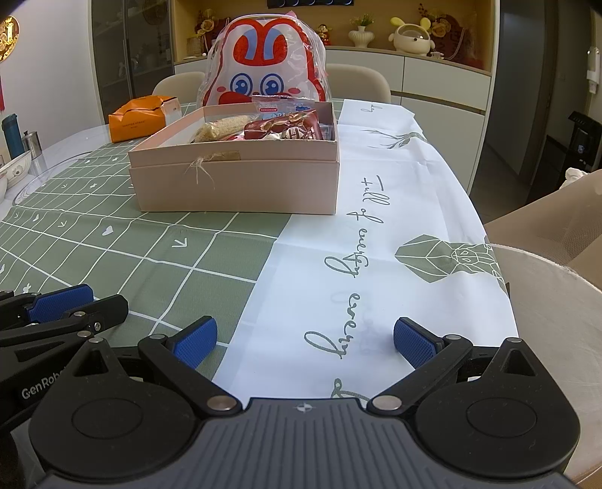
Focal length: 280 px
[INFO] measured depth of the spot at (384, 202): 26 cm
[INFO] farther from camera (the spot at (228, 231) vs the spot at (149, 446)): the spot at (228, 231)
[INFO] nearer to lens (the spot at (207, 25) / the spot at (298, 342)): the spot at (298, 342)
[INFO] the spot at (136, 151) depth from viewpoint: 21 cm
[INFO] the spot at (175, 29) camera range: 109 cm
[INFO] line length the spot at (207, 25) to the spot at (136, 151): 169 cm
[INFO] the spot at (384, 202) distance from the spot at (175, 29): 169 cm
